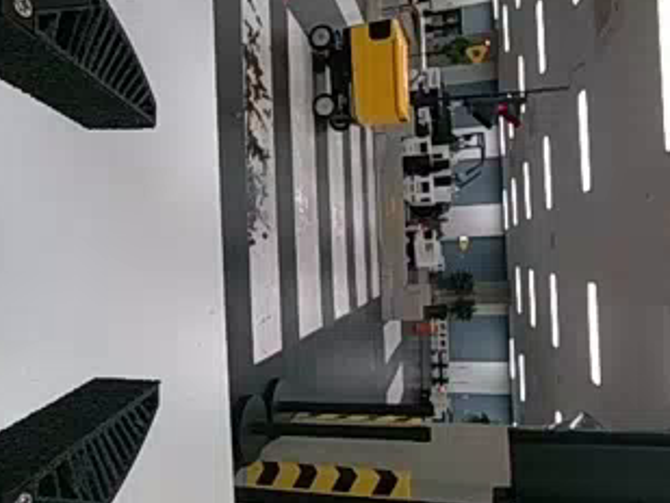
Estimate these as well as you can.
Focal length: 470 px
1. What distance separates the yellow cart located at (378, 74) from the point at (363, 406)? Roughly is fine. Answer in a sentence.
The yellow cart located at (378, 74) and the point at (363, 406) sit about 2.4 m from each other.
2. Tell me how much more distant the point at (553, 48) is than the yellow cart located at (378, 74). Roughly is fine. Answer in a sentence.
From the camera, the point at (553, 48) is more distant than the yellow cart located at (378, 74) by 3.6 m.
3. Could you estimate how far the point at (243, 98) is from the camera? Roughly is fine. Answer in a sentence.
The range from the camera to the point at (243, 98) is 2.4 m.
